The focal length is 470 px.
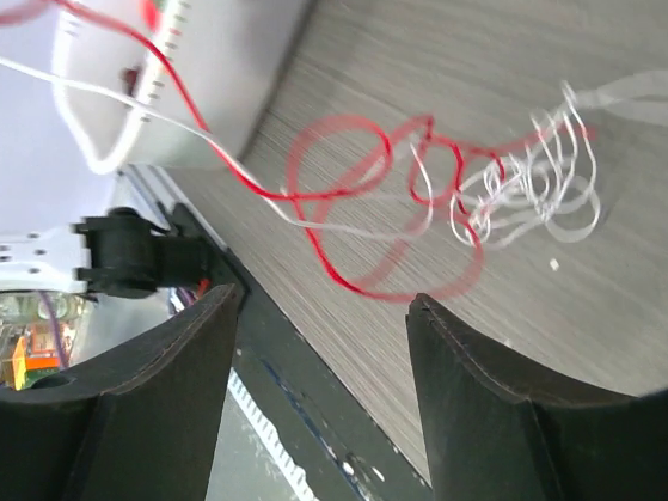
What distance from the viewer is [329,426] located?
0.428 meters

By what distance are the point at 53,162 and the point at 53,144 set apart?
0.030 m

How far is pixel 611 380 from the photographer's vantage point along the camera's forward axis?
27.6cm

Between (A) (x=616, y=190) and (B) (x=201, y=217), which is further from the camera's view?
(B) (x=201, y=217)

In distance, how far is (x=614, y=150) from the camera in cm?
27.8

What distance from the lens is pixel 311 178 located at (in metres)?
0.458

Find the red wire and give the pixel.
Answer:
(345, 189)

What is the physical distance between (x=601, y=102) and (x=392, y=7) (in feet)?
0.655

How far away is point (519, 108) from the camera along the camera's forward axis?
0.319m

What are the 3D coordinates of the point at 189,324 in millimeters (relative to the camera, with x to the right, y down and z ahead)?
(-33, 17, 107)

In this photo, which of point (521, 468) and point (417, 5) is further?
point (417, 5)

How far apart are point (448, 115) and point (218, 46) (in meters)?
0.217

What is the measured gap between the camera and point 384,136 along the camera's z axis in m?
0.399

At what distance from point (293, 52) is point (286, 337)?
0.296 metres

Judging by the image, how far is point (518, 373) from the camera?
81 millimetres

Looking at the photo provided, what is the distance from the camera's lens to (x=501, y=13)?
33.0cm

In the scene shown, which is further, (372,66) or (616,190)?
(372,66)

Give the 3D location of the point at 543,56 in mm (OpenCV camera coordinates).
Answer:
(140, -129, 309)
